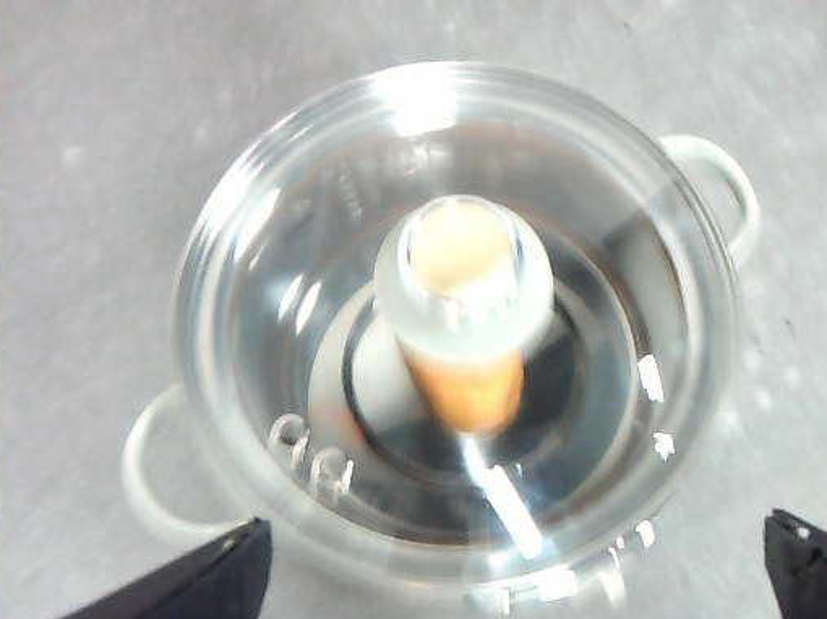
The true width of the lid at x=265, y=349 is 23.5 cm.
